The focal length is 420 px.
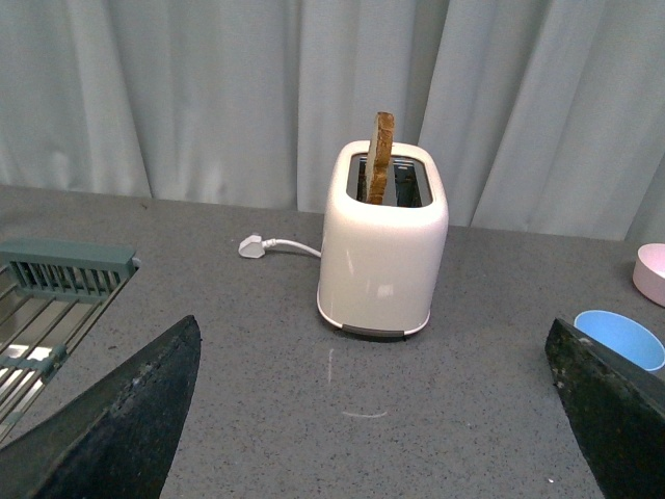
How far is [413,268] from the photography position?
16.91 inches

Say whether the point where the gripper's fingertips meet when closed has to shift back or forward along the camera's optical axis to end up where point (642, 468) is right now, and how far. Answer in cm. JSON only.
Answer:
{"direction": "back", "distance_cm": 2.9}

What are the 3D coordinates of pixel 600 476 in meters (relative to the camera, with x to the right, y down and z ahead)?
(0.053, 0.044, 0.082)

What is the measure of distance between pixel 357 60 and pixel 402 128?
0.12m

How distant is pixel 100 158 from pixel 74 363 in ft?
1.40

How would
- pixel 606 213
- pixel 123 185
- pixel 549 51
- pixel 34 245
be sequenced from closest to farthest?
pixel 549 51 < pixel 34 245 < pixel 606 213 < pixel 123 185

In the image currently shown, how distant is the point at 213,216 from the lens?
28.27 inches

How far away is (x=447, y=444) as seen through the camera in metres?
0.39

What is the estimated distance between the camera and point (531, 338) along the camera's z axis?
0.51 meters

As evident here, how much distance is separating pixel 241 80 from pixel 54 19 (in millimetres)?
290

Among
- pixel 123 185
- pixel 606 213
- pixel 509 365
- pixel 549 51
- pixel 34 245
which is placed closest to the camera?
pixel 509 365

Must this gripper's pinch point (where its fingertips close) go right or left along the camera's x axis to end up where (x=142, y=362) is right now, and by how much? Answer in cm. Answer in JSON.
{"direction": "left", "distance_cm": 4.5}

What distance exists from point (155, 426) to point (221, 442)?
13.14 inches

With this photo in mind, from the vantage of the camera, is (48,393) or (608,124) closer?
(48,393)

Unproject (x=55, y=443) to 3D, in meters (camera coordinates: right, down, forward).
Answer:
(-0.041, 0.028, 0.061)

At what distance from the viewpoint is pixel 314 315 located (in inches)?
20.53

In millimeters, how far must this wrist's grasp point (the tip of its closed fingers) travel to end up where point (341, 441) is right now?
319

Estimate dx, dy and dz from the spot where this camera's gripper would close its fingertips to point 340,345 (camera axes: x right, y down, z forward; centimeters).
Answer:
(0.1, 8.3, 37.9)

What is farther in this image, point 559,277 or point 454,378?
point 559,277

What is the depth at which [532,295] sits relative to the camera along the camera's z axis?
0.58 metres

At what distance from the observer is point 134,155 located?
2.363 feet

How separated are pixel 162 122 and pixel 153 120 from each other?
1.6cm

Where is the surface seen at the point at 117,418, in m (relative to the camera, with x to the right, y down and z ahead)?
(-0.035, 0.027, 0.068)

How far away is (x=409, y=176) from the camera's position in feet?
1.77

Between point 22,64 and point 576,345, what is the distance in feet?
2.76

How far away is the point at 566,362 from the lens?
0.09 meters

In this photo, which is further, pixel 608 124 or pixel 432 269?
pixel 608 124
